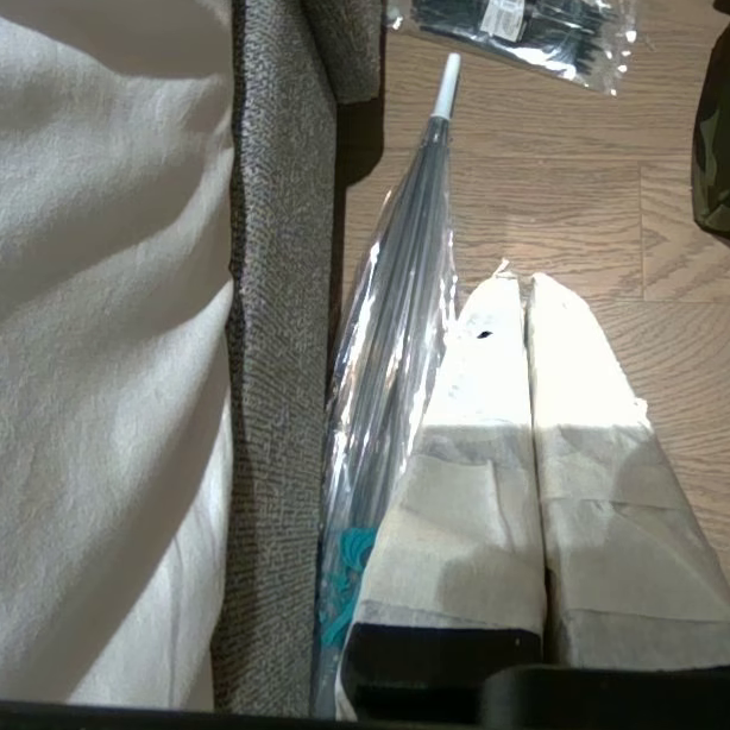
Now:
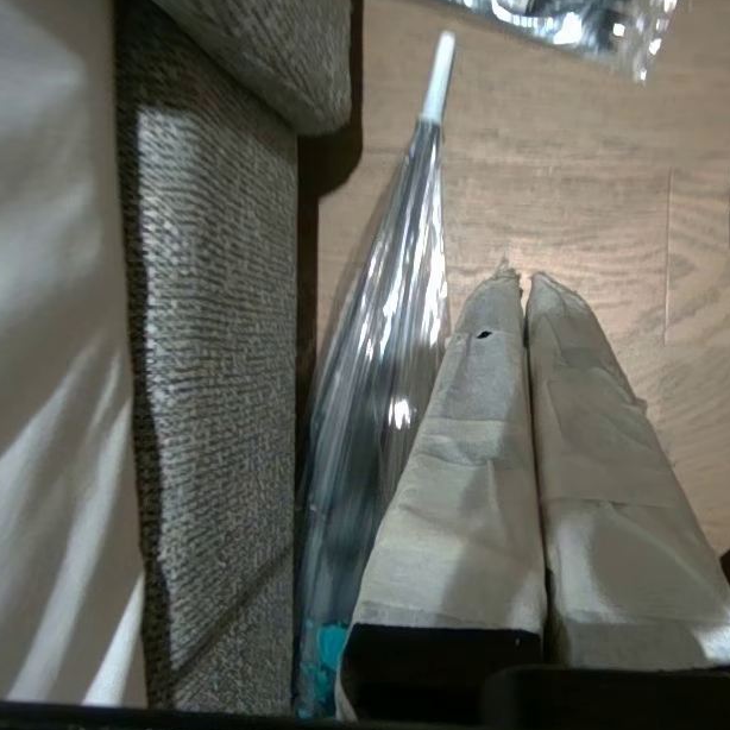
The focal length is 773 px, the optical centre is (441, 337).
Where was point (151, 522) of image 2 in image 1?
[236, 262]
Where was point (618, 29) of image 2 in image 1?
[591, 56]
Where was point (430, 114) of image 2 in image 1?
[440, 113]
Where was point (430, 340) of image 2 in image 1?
[439, 297]
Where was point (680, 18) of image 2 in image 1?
[641, 48]
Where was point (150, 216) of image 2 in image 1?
[248, 49]
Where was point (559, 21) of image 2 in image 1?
[543, 50]
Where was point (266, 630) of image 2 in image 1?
[302, 470]
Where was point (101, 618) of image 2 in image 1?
[210, 267]
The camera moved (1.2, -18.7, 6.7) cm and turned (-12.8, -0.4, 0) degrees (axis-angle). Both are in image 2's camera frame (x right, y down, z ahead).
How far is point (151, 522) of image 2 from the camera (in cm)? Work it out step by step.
Same point in image 1: (236, 262)
Lens distortion: small
Without the rotation = (236, 262) rotated by (12.8, 0.4, 0) degrees = (232, 81)
Parallax in y = 81 − 522 = -441 px
Pixels from centre = 81 − 337 = -256 px
Depth = (focal length × move down − pixels from centre × move ahead) ÷ parallax = (773 × (-18.7) − (-256) × 6.7) ÷ (-441) = (-14455.1 − (-1715.2)) ÷ (-441) = -12739.9 ÷ (-441) = 28.9 cm
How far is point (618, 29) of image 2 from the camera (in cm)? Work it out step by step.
Same point in image 1: (591, 56)
Lens distortion: small
Without the rotation = (591, 56) rotated by (12.8, 0.4, 0) degrees = (615, -161)
Parallax in y = -161 − 29 = -190 px
Pixels from centre = -161 − 337 = -498 px
Depth = (focal length × move down − pixels from centre × move ahead) ÷ parallax = (773 × (-18.7) − (-498) × 6.7) ÷ (-190) = (-14455.1 − (-3336.6)) ÷ (-190) = -11118.5 ÷ (-190) = 58.5 cm
